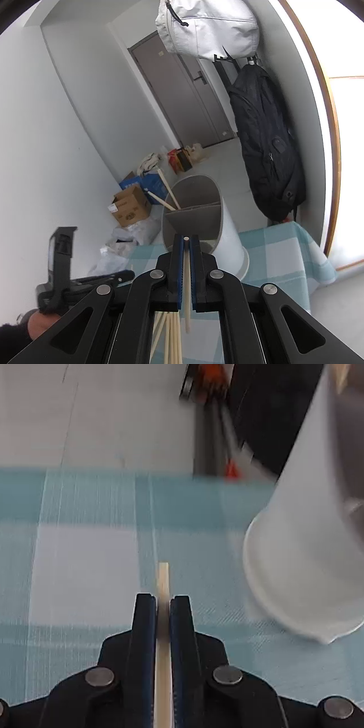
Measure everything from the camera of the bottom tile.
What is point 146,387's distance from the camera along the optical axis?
1064 millimetres

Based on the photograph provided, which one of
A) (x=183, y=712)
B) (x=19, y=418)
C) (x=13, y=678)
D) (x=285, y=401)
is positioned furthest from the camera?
(x=19, y=418)

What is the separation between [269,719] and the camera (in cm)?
6.7

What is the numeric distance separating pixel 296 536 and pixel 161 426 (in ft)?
2.82

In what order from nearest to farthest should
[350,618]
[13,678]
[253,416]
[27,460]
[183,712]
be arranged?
[183,712], [13,678], [350,618], [253,416], [27,460]

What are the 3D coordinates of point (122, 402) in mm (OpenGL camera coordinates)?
(-176, 431, -998)

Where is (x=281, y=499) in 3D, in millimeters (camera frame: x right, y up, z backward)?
(58, 27, -201)

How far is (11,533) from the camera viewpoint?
0.23 metres

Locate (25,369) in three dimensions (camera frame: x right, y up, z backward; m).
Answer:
(-0.520, 0.586, -1.000)

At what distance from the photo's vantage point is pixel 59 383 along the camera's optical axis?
3.256 ft

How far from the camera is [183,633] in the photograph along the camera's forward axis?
98mm

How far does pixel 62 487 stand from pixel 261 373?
1.229ft

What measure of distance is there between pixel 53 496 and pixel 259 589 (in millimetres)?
166

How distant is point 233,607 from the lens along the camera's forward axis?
245 millimetres

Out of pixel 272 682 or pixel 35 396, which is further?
pixel 35 396

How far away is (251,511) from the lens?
29.8 centimetres

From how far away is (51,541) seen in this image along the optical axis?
0.24m

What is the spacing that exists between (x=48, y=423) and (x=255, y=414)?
625 mm

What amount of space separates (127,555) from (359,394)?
0.19 metres

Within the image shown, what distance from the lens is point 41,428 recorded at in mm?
870

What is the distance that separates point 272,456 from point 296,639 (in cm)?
34.9

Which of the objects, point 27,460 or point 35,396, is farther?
point 35,396
